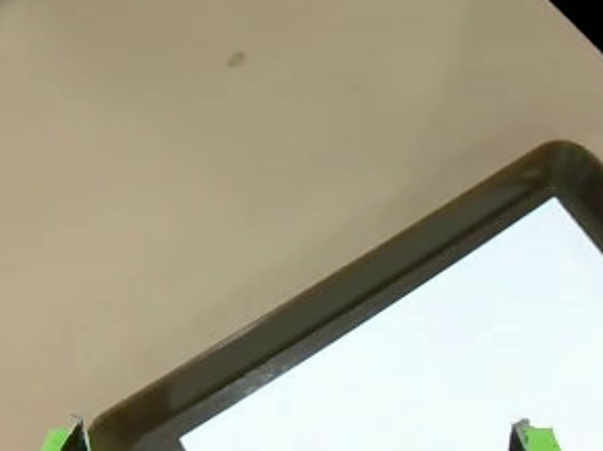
pixel [208, 373] camera distance: 18.7 inches
pixel [134, 323] camera range: 19.7 inches
depth of pixel [346, 92]: 21.9 inches
